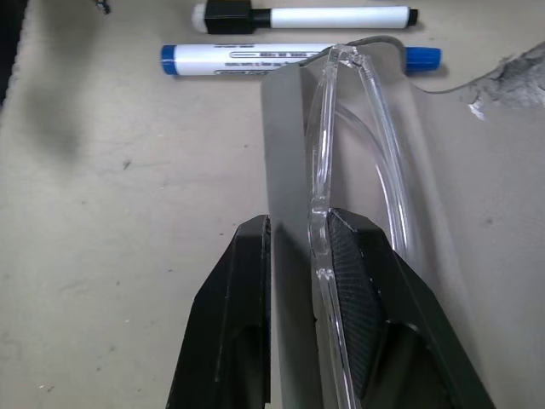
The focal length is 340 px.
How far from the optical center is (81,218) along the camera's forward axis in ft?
0.47

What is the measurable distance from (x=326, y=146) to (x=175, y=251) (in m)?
0.07

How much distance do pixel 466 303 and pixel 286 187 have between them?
66mm

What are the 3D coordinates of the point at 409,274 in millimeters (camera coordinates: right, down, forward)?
(28, 14, 66)

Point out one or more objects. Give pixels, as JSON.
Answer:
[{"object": "clear glasses", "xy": [329, 171]}]

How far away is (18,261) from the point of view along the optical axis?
138mm

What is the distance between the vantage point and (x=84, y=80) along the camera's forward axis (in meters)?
0.17

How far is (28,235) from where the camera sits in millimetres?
142

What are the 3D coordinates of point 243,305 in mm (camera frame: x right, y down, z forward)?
(-4, 19, 63)

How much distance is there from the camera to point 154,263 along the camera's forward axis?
13.4 centimetres

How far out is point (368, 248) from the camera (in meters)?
0.07

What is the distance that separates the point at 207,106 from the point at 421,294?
0.416ft

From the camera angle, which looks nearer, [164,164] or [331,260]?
[331,260]

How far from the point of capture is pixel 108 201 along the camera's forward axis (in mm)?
145

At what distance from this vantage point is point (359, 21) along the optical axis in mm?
161

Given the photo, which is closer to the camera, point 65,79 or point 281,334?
point 281,334

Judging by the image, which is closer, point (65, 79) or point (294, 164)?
point (294, 164)

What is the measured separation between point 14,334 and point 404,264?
0.14 meters
